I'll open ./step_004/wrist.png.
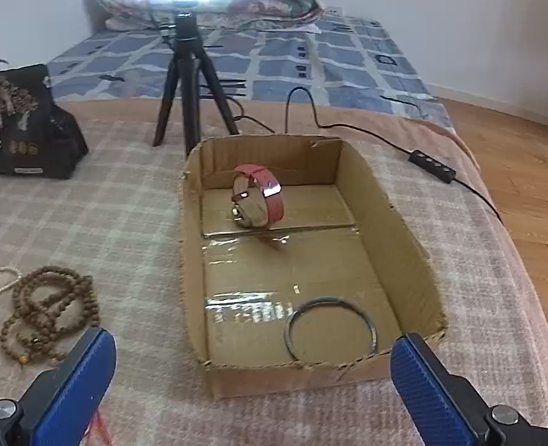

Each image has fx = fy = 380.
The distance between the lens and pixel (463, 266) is 35.8 centimetres.
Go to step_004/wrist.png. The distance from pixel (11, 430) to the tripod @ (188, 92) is 38.2 centimetres.
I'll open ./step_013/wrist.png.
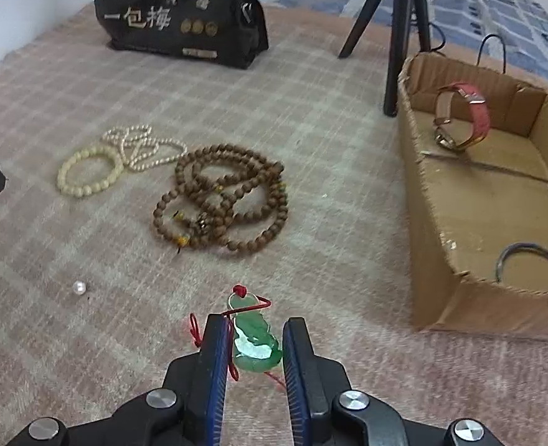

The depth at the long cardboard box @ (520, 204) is 27.4 centimetres.
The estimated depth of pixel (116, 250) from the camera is 24.3 centimetres.
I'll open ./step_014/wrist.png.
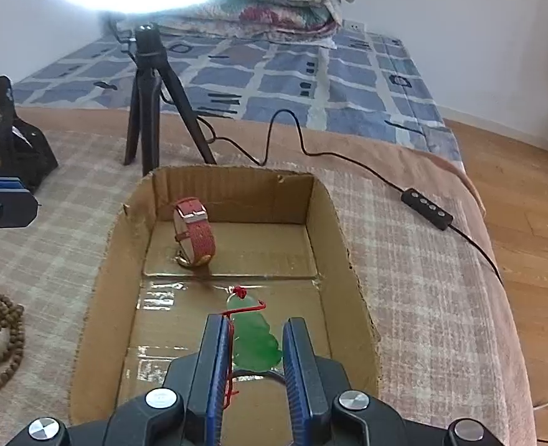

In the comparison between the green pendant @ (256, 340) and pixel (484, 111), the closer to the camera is the green pendant @ (256, 340).
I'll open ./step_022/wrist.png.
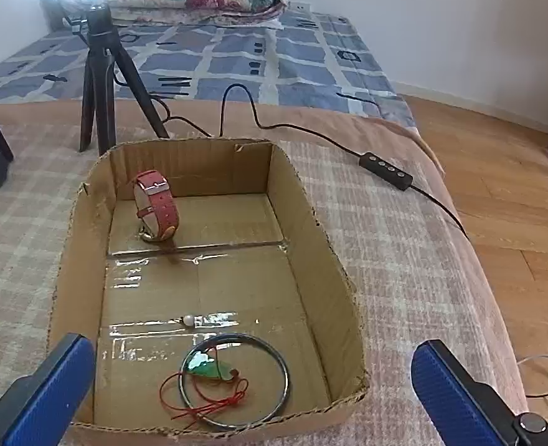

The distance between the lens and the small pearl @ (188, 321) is 26.6 centimetres.
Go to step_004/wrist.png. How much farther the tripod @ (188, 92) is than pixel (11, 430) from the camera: 33.3 centimetres.
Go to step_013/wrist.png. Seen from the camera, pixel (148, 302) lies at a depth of 21.9 centimetres.
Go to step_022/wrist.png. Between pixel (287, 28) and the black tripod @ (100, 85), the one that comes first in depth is the black tripod @ (100, 85).
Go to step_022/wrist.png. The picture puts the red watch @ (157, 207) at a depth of 28.3 centimetres.
